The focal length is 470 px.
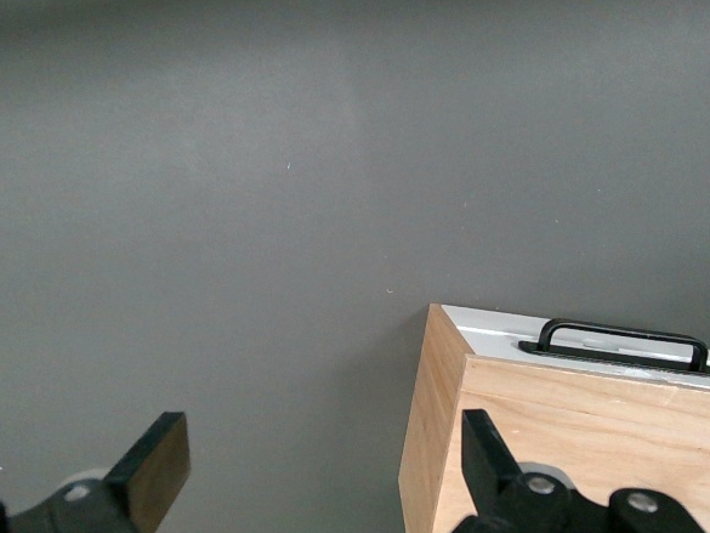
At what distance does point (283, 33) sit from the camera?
572 millimetres

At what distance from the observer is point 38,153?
0.594m

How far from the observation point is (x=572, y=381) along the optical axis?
411mm

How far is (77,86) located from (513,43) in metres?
0.545

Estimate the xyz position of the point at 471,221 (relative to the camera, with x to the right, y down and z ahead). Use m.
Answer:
(0.150, -0.058, 0.604)

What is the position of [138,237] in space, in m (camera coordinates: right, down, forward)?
(-0.281, -0.038, 0.609)

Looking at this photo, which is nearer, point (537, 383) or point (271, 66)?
point (537, 383)

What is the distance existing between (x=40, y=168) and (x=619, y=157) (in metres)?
0.738

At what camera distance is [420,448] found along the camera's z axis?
1.749 feet

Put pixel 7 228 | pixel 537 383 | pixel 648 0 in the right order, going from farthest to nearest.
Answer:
pixel 7 228 → pixel 648 0 → pixel 537 383

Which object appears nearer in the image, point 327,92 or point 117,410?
point 327,92

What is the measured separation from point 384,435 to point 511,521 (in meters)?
0.584

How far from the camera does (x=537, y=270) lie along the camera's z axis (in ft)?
2.006

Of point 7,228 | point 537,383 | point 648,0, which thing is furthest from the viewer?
point 7,228

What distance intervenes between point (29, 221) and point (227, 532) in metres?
0.503

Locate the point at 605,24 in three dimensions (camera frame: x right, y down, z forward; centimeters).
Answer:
(30.6, -29.6, 56.9)

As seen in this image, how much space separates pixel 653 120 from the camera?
1.918 ft

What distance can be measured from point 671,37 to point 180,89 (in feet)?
2.001

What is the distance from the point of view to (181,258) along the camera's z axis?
2.008 ft

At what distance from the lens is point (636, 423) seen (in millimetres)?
416

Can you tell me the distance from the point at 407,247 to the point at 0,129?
537mm

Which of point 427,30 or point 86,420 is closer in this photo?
point 427,30

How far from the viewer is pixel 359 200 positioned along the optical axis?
60.1 centimetres
